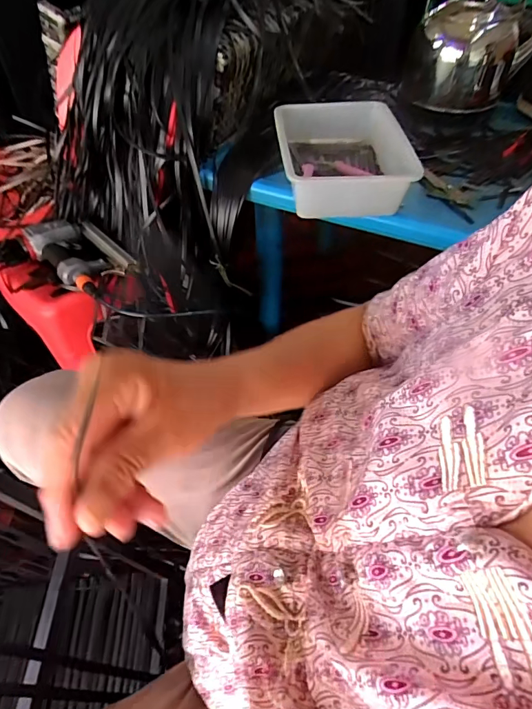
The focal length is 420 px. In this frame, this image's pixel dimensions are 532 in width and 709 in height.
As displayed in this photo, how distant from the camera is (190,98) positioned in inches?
28.70

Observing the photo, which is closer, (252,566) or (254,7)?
(252,566)

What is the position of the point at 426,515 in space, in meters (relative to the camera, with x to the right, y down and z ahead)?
(0.070, 0.070, 0.184)

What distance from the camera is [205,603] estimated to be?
1.144 ft

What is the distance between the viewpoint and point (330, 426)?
0.967ft

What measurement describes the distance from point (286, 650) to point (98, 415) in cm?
18.3

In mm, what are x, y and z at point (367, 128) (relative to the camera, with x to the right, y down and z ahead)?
(198, -440, 822)

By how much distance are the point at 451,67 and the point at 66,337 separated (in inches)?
37.55

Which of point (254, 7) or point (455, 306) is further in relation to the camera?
point (254, 7)

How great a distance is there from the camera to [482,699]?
146 mm

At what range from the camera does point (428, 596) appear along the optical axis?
0.175 m

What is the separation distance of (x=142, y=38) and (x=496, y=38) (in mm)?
690

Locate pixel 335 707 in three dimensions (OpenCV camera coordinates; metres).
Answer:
(0.034, 0.172, 0.205)

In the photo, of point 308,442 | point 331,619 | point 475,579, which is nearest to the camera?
point 475,579

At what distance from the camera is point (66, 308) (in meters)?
0.805

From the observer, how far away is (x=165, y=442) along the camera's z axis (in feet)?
0.704

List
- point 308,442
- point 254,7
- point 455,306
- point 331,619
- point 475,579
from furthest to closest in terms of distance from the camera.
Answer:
1. point 254,7
2. point 308,442
3. point 455,306
4. point 331,619
5. point 475,579

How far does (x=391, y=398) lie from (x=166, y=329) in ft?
2.887

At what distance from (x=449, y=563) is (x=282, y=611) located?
5.43 inches

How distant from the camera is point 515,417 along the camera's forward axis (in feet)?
0.565

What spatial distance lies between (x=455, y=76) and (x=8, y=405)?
1020 mm

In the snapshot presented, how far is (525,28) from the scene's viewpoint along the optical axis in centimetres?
85.7

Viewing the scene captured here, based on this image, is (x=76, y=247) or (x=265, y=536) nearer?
(x=265, y=536)
